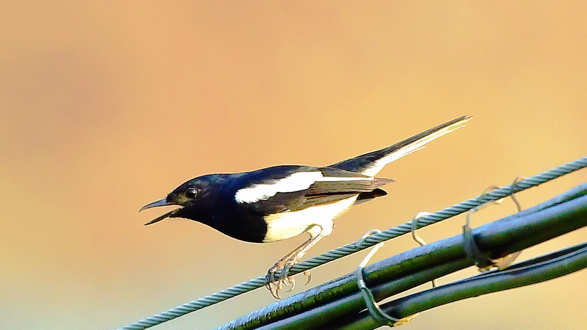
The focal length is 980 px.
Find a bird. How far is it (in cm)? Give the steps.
Location: (289, 200)
Opposite edges: (145, 223), (469, 117)
Apparent span = √((469 − 145)² + (223 − 117)²) = 341 px
Physical span ≈ 19.5 cm
Distance = focal length × physical span ÷ apparent span = 980 × 19.5 ÷ 341 = 56.0 cm
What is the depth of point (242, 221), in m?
0.556
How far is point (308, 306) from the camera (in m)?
0.385
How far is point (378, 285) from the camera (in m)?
0.374
